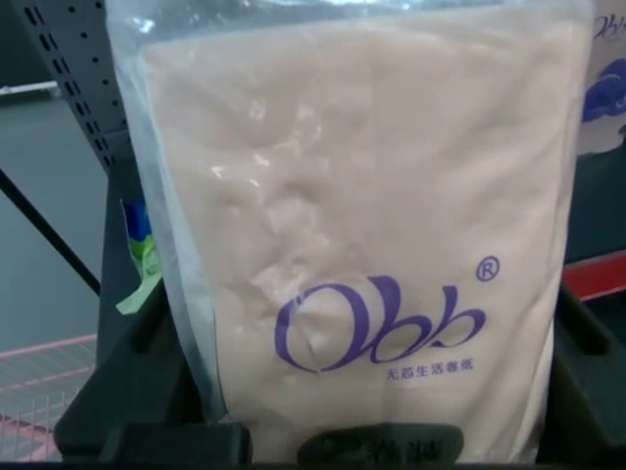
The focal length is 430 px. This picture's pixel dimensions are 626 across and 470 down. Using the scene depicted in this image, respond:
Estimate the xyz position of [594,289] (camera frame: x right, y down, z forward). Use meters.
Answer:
(0.267, 0.052, 0.399)

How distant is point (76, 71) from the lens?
454 millimetres

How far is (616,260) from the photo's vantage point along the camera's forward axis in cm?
39.8

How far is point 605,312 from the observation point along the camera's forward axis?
823 mm

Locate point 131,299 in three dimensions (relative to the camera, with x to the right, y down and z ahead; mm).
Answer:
(-151, 54, 358)

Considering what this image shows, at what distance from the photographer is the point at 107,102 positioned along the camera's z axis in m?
0.483

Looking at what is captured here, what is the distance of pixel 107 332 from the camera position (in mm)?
384

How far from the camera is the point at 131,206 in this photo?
0.420 meters

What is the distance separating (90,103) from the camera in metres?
0.480

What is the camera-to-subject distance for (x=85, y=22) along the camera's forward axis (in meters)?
0.427

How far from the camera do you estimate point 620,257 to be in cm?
39.8
